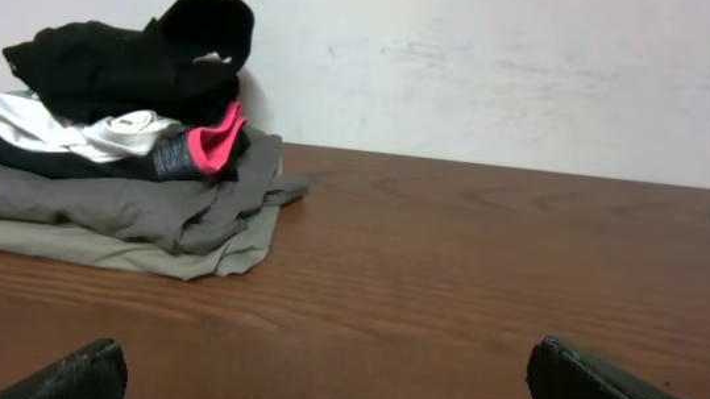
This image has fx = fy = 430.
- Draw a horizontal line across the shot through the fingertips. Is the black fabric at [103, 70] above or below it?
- Above
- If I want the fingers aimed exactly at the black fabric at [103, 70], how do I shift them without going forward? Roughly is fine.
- Left by 8 inches, up by 1 inch
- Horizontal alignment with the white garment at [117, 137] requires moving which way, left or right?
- Left
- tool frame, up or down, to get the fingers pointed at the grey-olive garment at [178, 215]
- Down
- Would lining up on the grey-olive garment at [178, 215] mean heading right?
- Nope
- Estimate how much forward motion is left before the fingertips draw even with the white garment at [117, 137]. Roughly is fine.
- Around 12 inches
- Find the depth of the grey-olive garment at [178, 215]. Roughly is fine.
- Around 13 inches
